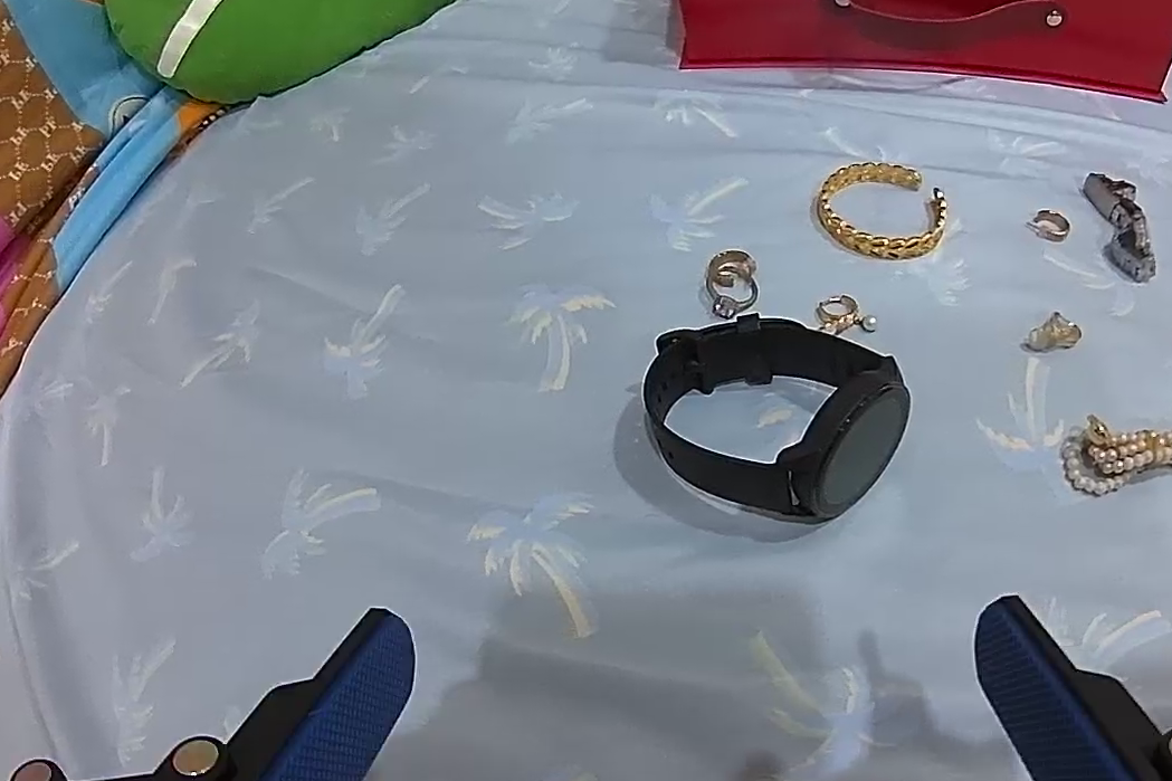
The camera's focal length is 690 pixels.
the black watch broader than 100 mm
(Y/N) N
Between the black watch and the gold cuff @ (870,172), which is further from where the shot was taken? gold cuff
